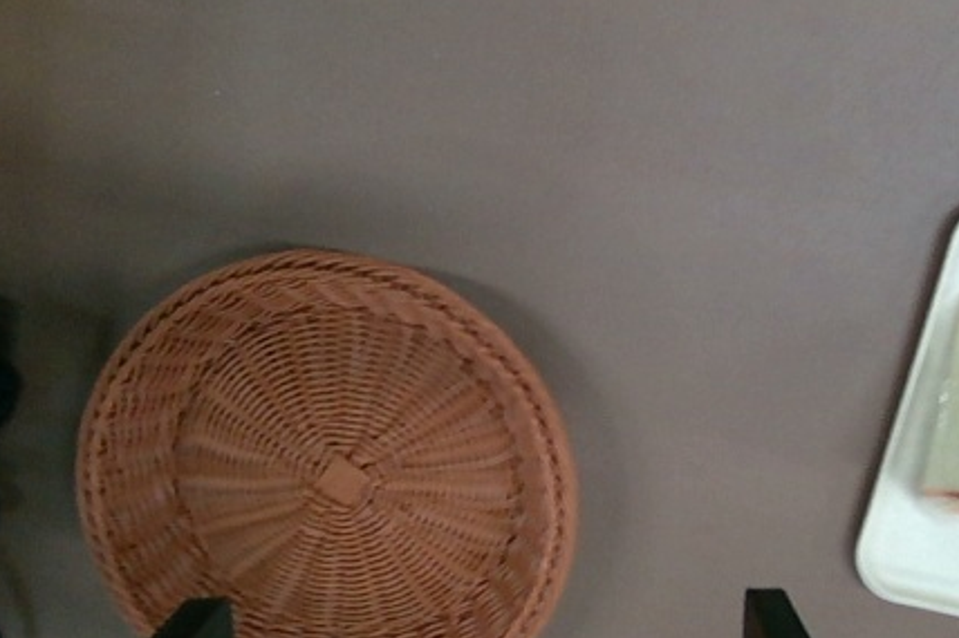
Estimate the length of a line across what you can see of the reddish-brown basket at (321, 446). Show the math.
Physical size ≈ 29.0 cm
Edges: (125, 338), (535, 636)
Size in pixels = √((535 − 125)² + (636 − 338)²) = 507 px
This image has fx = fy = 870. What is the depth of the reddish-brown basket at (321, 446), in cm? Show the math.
Depth = focal length × physical size / size in pixels = 870 × 29.0 / 507 = 49.8 cm
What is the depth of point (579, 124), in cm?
51.8
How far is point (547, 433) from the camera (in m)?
0.49
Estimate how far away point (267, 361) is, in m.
0.53
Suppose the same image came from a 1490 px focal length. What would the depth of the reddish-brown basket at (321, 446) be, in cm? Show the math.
Depth = focal length × physical size / size in pixels = 1490 × 29.0 / 507 = 85.2 cm
